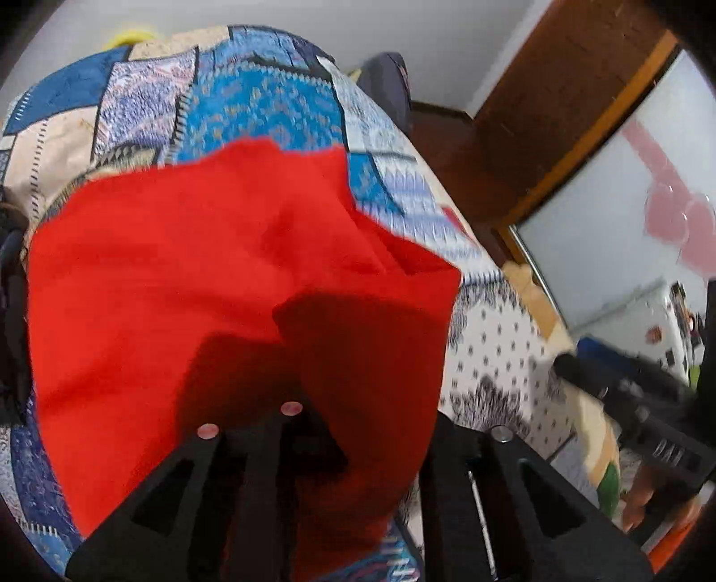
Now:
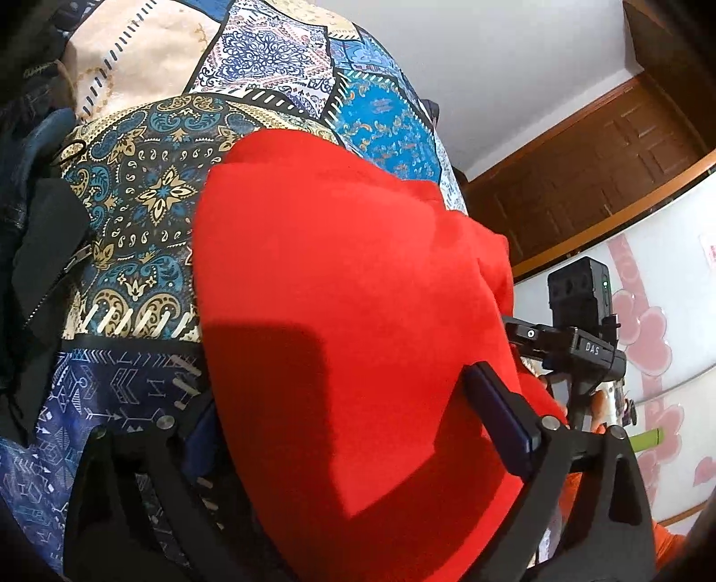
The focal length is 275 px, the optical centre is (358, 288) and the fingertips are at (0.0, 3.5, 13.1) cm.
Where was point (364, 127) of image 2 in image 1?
[213, 120]
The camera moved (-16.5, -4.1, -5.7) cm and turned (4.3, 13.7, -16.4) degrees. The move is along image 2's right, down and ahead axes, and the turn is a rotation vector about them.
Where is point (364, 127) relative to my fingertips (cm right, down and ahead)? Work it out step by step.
Same point in image 1: (213, 120)
Lens distortion: too large to triangulate
Depth by eye ≈ 26.8 cm
Right of the camera ≈ 0.6 cm
Down from the camera ≈ -17.8 cm
Offset = (right, down, depth) - fingertips = (0.6, -17.8, 26.8) - (0.0, 3.5, 13.1) = (0.6, -21.3, 13.7) cm
Between the fingers? no
